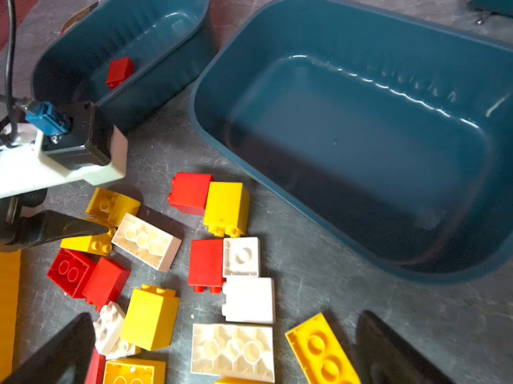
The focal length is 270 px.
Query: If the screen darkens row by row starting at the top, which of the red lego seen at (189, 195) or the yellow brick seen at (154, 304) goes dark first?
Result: the red lego
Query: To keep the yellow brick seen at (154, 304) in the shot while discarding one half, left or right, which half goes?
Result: right
